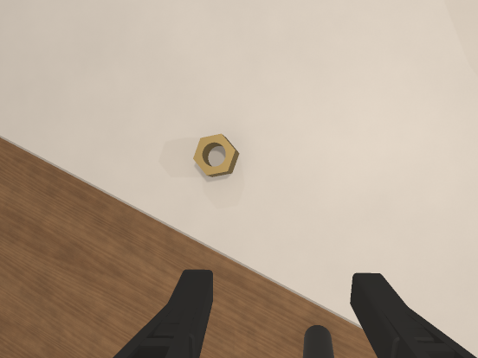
<question>gripper has to go right for the nut?</question>
<answer>No.</answer>
<question>What's the move from fingertips to the spot at pixel (468, 208), per gripper axis? Answer in a sentence.</question>
<answer>That's 125 millimeters right, 0 millimeters up and 106 millimeters forward.</answer>
<question>Operator question: how far should I jog the arm left/right and up/down to center on the spot at pixel (436, 298)? Answer in a sentence.</question>
<answer>Translate 107 millimeters right and 56 millimeters down.</answer>
